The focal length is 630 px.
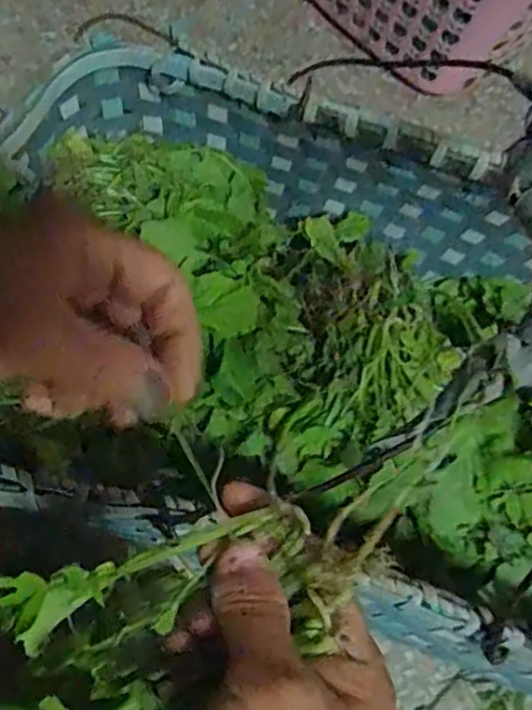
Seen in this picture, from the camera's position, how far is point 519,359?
320 mm

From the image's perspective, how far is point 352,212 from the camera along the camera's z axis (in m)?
0.667

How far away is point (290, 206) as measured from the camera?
0.675m

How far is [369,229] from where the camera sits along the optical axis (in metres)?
0.677

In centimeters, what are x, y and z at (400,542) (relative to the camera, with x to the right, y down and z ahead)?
(10.5, 15.7, 56.2)

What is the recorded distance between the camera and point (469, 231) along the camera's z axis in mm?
659

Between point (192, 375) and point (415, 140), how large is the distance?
0.420 meters

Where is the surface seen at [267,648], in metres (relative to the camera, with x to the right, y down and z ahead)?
(-0.002, 0.086, 0.190)

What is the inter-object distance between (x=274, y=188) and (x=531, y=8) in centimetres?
36.1

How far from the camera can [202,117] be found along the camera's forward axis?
23.61 inches

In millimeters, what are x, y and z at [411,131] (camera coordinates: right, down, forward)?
(113, -185, 554)

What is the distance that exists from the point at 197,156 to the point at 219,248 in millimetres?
108

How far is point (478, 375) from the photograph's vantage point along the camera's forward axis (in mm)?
324

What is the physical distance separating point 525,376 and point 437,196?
34.2 centimetres

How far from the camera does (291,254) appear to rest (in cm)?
65.5

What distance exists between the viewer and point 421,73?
0.863 m

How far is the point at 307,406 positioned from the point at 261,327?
78mm
